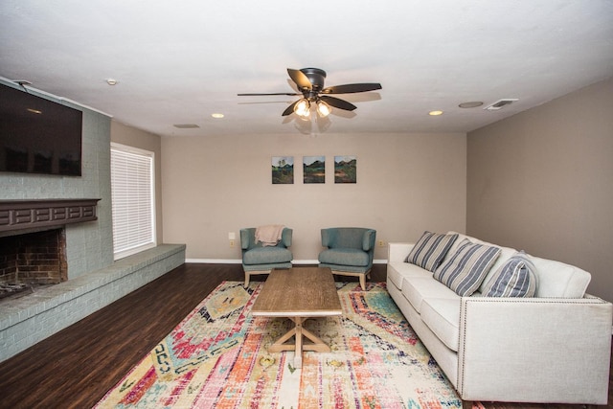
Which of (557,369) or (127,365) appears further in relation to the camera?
(127,365)

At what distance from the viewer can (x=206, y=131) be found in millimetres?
5211

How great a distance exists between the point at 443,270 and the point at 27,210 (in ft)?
13.2

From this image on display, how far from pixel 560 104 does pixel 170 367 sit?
467cm

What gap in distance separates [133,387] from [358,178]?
4.42m

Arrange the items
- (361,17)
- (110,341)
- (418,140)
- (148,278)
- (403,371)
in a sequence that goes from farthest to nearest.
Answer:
(418,140) → (148,278) → (110,341) → (403,371) → (361,17)

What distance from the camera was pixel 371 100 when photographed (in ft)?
11.3

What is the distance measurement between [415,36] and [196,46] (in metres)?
1.54

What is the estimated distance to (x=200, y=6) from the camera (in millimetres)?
1696

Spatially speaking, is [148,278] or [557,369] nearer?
[557,369]

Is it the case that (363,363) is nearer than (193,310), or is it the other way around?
(363,363)

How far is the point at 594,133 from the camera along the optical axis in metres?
2.95

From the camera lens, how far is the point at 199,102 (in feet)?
11.5

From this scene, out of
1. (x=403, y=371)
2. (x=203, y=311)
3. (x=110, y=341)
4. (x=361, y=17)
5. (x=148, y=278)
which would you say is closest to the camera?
(x=361, y=17)

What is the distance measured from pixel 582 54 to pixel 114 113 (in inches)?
194

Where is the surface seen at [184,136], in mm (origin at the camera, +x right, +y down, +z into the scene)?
(-2276, -1268, 5578)

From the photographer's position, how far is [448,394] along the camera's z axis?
6.62 feet

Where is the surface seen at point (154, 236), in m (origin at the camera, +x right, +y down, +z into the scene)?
(-2.74, 0.57, 5.41)

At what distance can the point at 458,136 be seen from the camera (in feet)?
17.9

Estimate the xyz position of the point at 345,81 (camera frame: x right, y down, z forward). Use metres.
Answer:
(0.37, -1.16, 2.84)

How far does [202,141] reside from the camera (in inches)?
221

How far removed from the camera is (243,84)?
2.94 metres

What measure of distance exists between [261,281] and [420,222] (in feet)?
10.0
